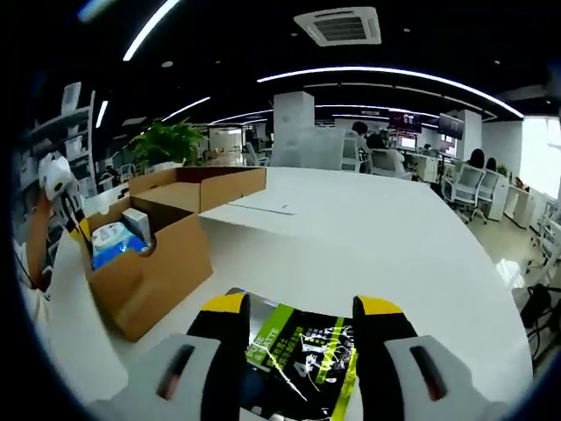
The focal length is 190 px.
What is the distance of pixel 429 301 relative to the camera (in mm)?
163

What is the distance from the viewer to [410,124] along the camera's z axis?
2.42m

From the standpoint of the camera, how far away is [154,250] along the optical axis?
14.2 centimetres

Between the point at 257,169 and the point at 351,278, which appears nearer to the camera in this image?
the point at 351,278

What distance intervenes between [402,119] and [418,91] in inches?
95.92

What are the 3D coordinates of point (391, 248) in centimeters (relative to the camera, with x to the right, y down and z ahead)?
(16.1, 5.8, 27.7)

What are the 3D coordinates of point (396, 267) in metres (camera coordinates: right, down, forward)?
(0.148, 0.077, 0.233)

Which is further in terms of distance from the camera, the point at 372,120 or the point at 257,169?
the point at 372,120

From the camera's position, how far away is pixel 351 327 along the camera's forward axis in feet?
0.47

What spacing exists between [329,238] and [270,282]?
140mm

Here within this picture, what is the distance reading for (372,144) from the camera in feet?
7.82

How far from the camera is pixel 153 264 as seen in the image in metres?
0.14

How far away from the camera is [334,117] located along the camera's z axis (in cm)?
501.0

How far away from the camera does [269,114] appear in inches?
191.34

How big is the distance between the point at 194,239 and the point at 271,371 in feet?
0.54

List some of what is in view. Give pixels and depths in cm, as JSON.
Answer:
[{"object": "shoe box", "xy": [162, 263], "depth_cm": 15.1}, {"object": "tabletop", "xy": [368, 229], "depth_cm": 34.4}, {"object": "soft pack", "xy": [302, 360], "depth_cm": 11.8}]

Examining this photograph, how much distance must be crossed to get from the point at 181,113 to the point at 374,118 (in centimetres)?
585.3

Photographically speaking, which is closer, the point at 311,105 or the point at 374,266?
the point at 374,266
